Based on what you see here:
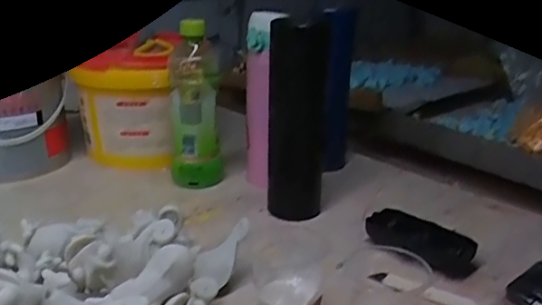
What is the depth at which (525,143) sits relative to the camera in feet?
2.69

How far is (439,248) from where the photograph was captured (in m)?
0.56

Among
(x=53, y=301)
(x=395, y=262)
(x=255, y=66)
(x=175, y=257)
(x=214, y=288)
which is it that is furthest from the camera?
(x=255, y=66)

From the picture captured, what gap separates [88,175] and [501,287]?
546mm

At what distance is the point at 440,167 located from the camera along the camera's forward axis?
91.7 cm

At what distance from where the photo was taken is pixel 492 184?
32.86 inches

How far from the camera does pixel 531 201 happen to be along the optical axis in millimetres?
808

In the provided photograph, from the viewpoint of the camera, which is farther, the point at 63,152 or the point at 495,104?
the point at 495,104

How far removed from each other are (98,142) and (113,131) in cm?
3.5

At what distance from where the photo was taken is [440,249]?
560 mm

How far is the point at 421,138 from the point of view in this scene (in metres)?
0.95

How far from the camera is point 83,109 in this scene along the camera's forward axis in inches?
30.96

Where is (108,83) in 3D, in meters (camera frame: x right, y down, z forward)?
(-0.219, -0.094, 0.747)

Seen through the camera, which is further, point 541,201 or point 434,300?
point 541,201

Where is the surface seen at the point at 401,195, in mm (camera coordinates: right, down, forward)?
(167, 55, 707)

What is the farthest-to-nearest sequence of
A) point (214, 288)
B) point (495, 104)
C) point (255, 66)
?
point (495, 104) → point (255, 66) → point (214, 288)

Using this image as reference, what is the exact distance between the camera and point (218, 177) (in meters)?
0.75

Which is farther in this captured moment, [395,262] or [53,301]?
[395,262]

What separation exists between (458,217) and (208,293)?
335 millimetres

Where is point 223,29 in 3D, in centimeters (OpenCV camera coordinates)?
(-13.1, -33.7, 152.0)

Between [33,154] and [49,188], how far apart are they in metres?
0.05

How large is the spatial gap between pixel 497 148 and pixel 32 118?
663mm

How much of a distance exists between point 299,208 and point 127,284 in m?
0.29
